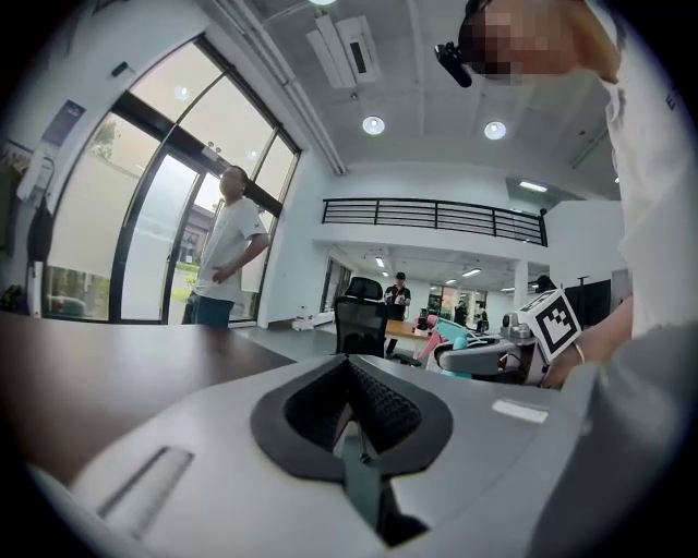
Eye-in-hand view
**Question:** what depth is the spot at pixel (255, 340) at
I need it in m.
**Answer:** 2.42 meters

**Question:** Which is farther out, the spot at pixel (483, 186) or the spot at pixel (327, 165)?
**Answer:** the spot at pixel (327, 165)

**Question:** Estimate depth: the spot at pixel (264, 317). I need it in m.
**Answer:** 3.09 meters

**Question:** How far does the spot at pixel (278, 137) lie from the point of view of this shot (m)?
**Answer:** 2.83 meters

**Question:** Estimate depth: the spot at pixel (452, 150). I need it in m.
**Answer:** 3.20 meters

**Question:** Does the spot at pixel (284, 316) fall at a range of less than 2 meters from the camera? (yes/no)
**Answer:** no

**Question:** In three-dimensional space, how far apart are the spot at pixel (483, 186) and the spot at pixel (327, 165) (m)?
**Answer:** 4.31 meters

